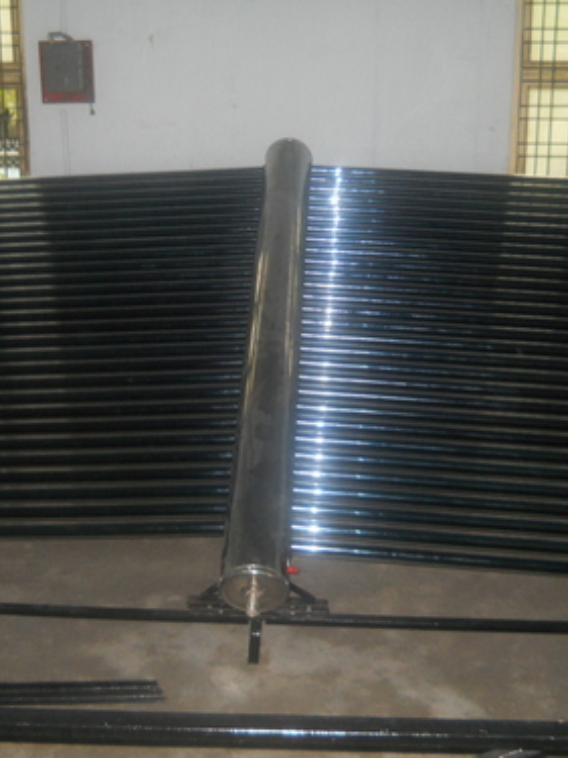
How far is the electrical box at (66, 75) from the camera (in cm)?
645.0
